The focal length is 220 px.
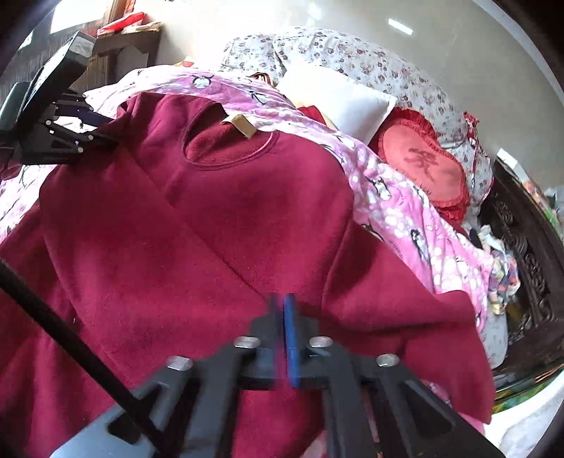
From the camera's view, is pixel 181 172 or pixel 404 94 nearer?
pixel 181 172

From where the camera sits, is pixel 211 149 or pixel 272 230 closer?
pixel 272 230

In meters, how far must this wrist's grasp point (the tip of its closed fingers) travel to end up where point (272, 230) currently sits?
0.052

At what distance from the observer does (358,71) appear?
57.1 cm

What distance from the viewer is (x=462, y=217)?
52.4cm

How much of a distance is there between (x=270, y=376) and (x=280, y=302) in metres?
0.060

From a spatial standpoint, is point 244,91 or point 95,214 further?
point 244,91

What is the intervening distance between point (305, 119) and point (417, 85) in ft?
1.958

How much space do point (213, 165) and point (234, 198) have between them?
0.164 feet

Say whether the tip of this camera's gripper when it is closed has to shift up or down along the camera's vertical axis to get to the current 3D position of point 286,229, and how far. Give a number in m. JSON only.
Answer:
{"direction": "up", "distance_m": 0.046}

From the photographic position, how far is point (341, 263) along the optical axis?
0.144 m

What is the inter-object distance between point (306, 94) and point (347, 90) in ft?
0.449

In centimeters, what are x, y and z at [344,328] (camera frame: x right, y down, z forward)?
(4.5, 5.8, 13.2)

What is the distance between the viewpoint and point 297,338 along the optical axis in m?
0.085

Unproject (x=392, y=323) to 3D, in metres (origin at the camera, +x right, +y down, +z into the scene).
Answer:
(0.084, 0.059, 0.135)

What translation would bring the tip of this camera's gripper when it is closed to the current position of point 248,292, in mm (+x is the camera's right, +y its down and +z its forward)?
(-20, -5, 5)

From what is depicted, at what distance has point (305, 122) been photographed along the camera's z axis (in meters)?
0.364

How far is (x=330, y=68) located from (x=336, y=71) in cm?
3.6

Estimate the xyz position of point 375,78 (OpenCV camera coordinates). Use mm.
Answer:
(357, -599, 562)

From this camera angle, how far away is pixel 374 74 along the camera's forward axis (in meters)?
0.556

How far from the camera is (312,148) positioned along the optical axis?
203 millimetres

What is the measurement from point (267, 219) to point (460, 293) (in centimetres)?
19.5

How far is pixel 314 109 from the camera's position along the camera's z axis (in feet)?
1.771

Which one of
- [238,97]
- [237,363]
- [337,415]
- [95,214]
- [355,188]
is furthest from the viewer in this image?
[238,97]

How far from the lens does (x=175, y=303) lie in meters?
0.121

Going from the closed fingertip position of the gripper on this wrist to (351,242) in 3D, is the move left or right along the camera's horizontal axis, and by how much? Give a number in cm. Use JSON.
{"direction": "right", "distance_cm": 5.4}

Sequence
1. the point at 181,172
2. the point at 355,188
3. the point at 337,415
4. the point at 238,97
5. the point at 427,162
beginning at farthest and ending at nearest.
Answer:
the point at 427,162 > the point at 238,97 > the point at 355,188 > the point at 181,172 > the point at 337,415
